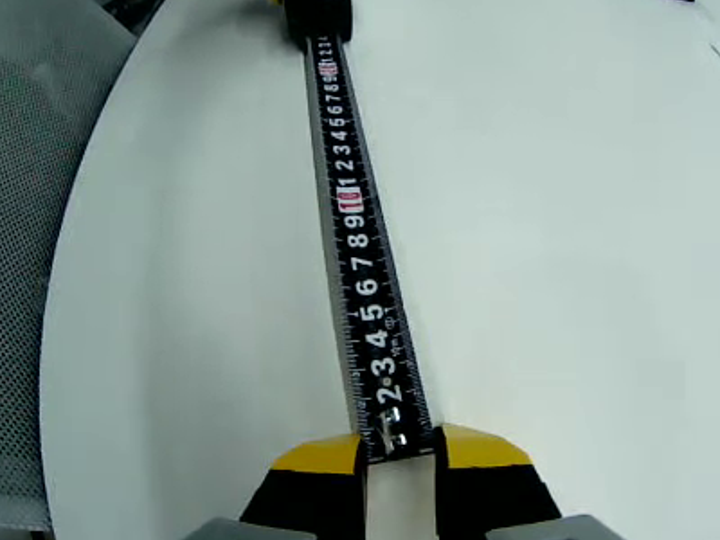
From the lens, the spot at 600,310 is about 5.4 in away.
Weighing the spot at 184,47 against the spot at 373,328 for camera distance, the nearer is the spot at 373,328.
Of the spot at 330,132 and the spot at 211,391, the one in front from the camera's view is the spot at 211,391.
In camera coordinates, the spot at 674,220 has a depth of 5.8 in.
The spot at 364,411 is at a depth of 4.6 in.
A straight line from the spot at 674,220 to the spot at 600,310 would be 3.0 in long.
